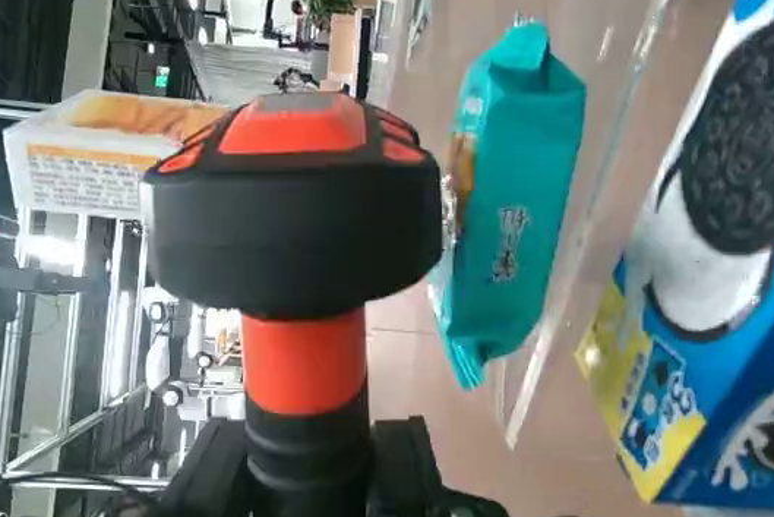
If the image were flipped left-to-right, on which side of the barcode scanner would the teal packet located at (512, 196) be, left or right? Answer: left
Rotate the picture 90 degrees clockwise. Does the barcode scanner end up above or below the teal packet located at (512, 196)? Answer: above
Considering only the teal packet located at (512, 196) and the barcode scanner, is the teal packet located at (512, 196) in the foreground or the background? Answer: the background
